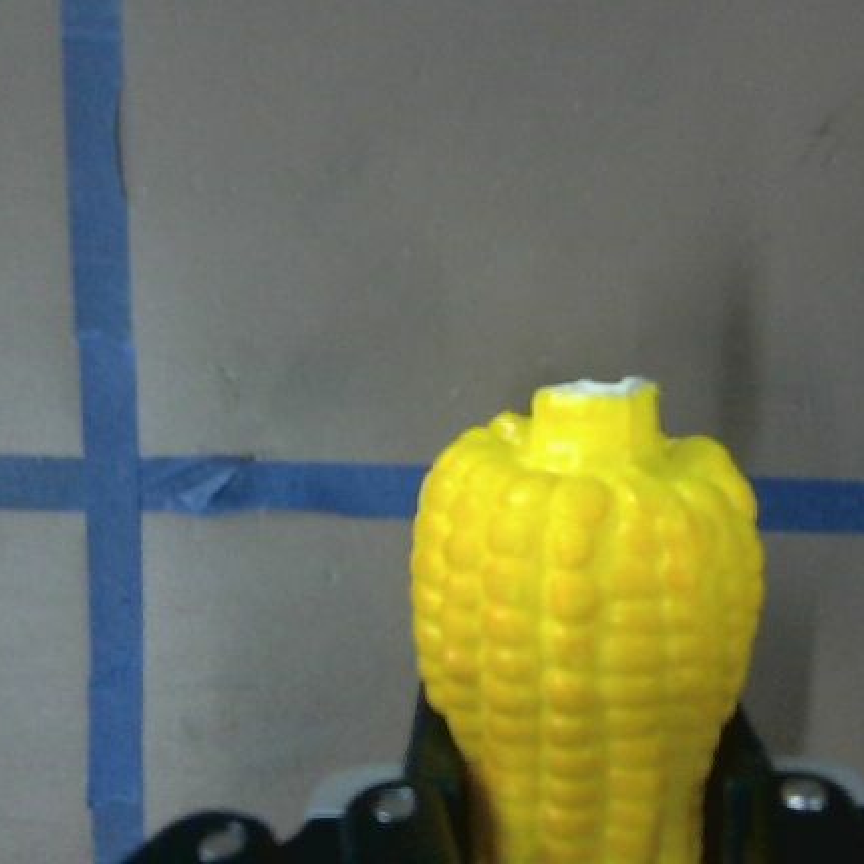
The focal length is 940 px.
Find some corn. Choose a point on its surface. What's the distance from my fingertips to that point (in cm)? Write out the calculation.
Where the fingertips would meet: pixel (571, 720), depth ≈ 16.0 cm
Corn: pixel (589, 546), depth ≈ 11.6 cm
Forward = object depth − fingertip depth = 11.6 − 16.0 = -4.4 cm
Right of the fingertips ≈ -0.1 cm
Down from the fingertips ≈ -3.8 cm
Distance = √(forward² + right² + down²) = √((-4.4)² + (-0.1)² + (-3.8)²) = 5.8 cm
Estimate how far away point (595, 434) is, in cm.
12.2
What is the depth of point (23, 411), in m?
0.166
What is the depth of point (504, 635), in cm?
11.8
